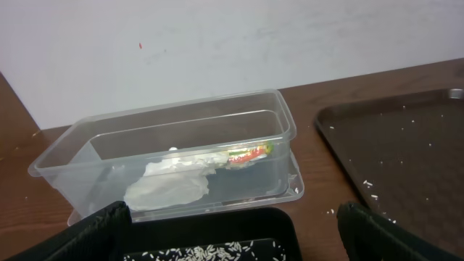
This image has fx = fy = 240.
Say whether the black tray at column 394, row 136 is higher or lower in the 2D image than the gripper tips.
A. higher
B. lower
A
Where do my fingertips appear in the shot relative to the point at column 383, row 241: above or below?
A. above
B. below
A
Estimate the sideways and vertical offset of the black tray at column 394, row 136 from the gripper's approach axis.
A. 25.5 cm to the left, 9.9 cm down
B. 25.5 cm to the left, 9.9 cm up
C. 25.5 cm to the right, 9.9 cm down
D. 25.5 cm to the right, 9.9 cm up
C
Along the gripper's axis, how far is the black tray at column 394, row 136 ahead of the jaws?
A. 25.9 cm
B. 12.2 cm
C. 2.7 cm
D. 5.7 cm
A
